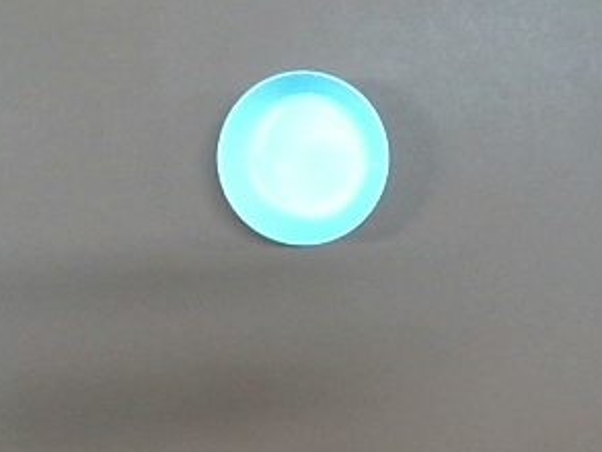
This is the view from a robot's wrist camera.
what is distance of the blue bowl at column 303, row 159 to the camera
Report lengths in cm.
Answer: 59.3
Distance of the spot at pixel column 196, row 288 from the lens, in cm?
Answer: 61.7
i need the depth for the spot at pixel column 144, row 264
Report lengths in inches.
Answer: 24.4
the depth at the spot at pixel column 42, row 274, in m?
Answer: 0.627
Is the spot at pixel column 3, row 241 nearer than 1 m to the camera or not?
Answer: Yes
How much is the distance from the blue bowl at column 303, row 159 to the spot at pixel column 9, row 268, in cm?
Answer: 24.7
